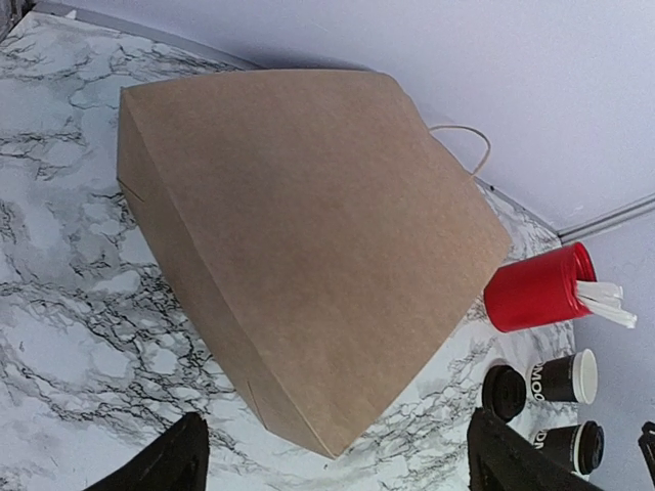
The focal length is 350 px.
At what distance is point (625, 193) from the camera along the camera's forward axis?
591 mm

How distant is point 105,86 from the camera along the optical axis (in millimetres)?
277

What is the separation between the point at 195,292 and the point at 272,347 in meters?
0.069

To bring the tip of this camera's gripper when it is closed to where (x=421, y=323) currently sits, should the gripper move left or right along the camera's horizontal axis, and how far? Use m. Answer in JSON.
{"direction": "right", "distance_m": 0.062}

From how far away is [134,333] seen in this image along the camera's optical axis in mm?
240

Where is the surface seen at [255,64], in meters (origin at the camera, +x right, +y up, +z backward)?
(-0.103, 0.245, -0.400)

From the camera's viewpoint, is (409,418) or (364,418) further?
(409,418)

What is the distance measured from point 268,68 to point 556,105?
1.401 ft

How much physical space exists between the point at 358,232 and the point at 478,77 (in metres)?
0.326

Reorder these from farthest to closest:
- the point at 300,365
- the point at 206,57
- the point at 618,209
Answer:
the point at 618,209
the point at 206,57
the point at 300,365

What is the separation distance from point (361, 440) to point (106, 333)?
0.847 ft

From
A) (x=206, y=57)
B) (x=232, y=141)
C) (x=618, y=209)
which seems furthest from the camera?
(x=618, y=209)

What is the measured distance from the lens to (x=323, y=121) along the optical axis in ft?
0.893

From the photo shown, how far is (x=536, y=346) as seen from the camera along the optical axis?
0.544 meters

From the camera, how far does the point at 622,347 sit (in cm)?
59.1

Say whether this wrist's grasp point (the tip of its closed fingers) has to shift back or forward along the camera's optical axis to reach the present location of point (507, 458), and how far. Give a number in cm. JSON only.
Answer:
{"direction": "back", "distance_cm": 2.7}

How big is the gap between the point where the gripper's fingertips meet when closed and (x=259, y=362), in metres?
0.096

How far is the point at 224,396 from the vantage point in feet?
0.866

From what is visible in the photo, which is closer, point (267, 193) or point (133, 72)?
point (267, 193)

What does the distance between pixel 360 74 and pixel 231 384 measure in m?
0.333

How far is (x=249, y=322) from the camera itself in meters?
0.177

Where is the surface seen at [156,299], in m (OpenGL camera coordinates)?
(-0.147, -0.039, -0.258)

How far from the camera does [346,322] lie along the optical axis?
0.210 m

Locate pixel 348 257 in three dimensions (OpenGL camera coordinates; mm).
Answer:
(10, -3, -232)

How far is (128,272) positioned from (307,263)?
159 millimetres

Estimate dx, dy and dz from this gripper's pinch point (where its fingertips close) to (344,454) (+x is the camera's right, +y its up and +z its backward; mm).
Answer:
(9, -146, -208)

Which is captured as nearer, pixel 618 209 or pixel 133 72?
pixel 133 72
